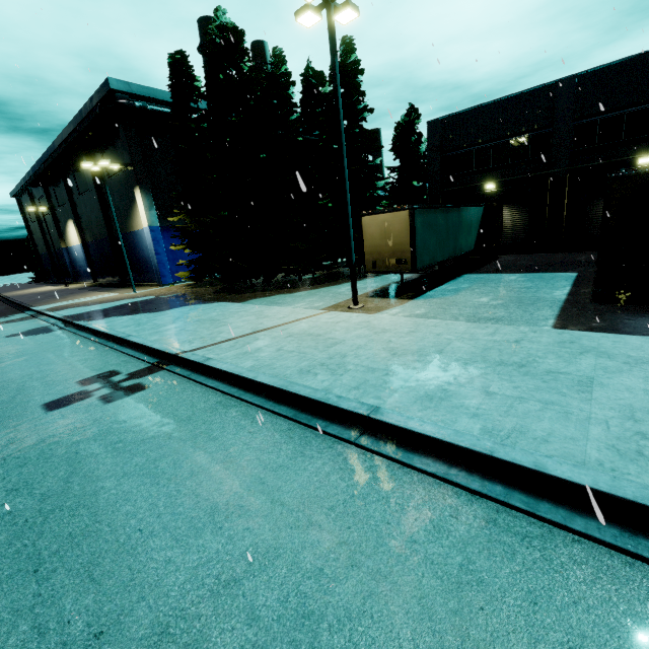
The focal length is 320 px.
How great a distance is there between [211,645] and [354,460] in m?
2.38

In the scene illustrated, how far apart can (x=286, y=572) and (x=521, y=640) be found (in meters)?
1.94

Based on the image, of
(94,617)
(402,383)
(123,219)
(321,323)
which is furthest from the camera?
(123,219)

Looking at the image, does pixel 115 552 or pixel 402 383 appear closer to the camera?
pixel 115 552

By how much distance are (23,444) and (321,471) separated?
559 centimetres

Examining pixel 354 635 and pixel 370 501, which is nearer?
pixel 354 635

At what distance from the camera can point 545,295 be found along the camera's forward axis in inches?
448

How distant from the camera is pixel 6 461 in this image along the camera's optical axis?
5.38m

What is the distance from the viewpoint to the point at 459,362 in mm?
6480

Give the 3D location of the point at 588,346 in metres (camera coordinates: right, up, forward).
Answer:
(5.32, -0.44, 6.53)

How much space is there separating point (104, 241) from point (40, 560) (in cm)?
4150

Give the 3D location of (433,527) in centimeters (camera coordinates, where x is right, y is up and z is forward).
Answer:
(112, -210, 335)

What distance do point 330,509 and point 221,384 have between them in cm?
429

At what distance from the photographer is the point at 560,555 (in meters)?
2.94

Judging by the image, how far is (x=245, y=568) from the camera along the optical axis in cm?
315

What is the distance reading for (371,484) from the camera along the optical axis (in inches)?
158

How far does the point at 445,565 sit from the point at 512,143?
86.2 feet

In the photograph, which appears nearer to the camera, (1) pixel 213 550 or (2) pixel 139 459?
(1) pixel 213 550

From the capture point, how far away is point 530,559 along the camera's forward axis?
2936 mm

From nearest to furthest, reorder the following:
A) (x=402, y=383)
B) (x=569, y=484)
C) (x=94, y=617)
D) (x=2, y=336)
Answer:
(x=94, y=617) → (x=569, y=484) → (x=402, y=383) → (x=2, y=336)

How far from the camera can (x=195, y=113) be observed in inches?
949

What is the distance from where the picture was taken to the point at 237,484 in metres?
4.27

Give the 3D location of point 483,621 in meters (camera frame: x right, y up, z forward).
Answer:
(1.24, -2.31, 2.53)
